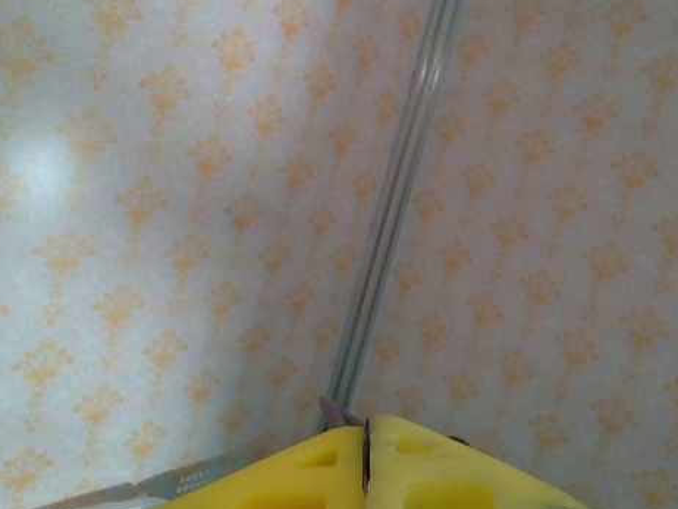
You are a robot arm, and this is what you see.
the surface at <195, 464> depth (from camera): 0.827 m
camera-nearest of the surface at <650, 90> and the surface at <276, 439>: The surface at <650, 90>
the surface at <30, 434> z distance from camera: 0.634 m
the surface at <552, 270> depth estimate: 0.777 m
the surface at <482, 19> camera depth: 0.844 m
